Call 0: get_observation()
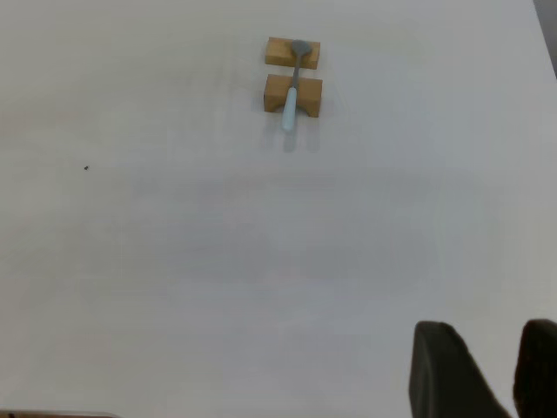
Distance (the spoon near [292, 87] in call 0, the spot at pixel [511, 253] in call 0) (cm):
27.8
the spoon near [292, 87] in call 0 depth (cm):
57.3
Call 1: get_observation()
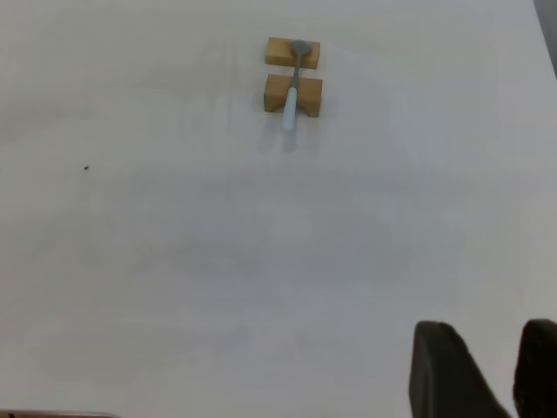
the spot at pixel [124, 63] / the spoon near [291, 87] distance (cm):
20.5
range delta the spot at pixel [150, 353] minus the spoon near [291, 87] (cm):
-11.3
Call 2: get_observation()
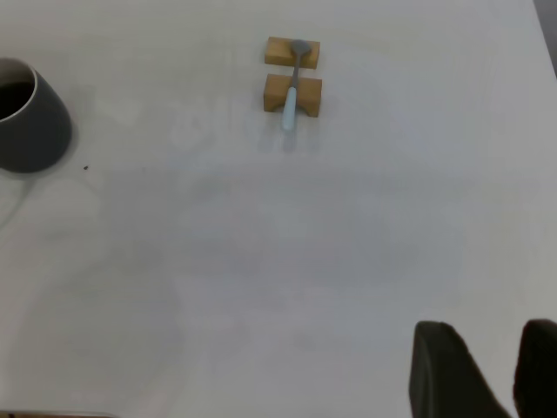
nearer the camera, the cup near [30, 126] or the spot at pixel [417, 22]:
cup near [30, 126]
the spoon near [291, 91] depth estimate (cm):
57.0
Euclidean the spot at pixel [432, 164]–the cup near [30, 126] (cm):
40.1
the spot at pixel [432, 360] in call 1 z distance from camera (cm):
10.3
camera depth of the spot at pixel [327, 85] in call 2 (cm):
61.1
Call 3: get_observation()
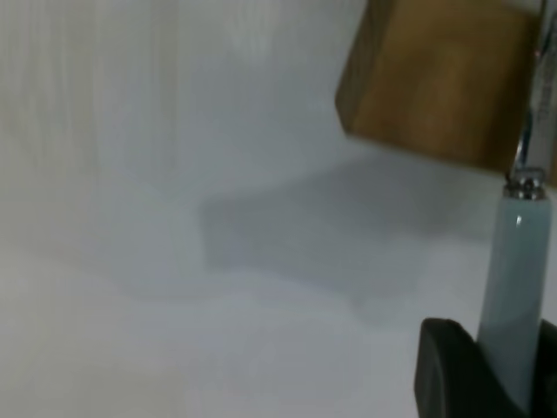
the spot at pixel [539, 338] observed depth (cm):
11.1
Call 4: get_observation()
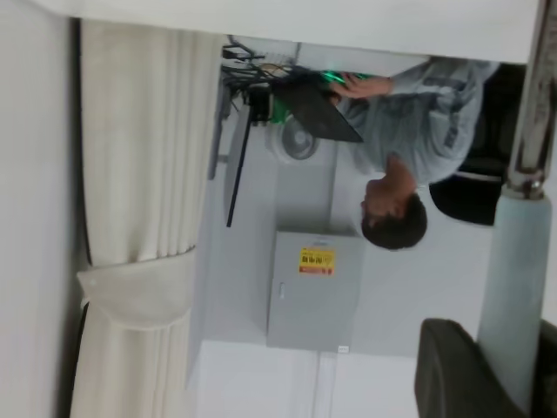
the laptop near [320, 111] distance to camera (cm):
166.3
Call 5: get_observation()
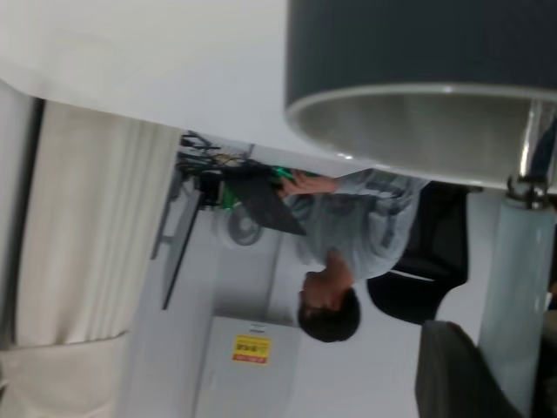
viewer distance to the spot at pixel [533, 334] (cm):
10.2
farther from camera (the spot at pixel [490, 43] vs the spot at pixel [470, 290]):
spot at pixel [470, 290]
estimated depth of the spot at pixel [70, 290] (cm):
73.8
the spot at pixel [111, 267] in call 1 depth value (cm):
50.0
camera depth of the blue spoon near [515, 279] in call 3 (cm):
10.3
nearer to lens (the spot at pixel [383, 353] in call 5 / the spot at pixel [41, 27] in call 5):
spot at pixel [41, 27] in call 5
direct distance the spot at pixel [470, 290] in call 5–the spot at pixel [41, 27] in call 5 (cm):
219.7
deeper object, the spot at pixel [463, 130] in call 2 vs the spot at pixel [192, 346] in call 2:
spot at pixel [463, 130] in call 2
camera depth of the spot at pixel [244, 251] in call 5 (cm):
294.9
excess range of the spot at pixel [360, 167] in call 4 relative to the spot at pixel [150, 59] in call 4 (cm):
222.2
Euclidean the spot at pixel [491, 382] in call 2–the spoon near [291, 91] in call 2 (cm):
34.1
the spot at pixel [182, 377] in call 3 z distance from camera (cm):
18.4
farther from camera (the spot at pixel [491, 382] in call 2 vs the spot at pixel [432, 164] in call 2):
spot at pixel [432, 164] in call 2
